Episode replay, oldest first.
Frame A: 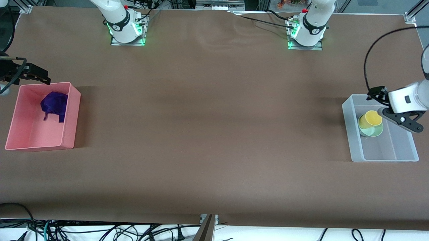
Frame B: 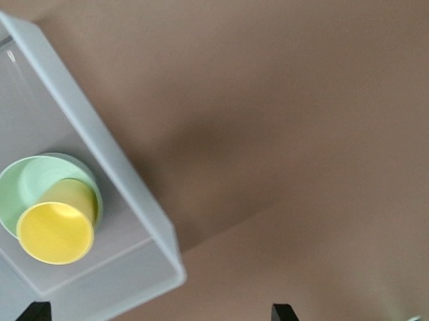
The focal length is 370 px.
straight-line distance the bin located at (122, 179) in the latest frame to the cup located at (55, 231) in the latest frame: 10.0 centimeters
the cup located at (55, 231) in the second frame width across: 9.7 centimeters
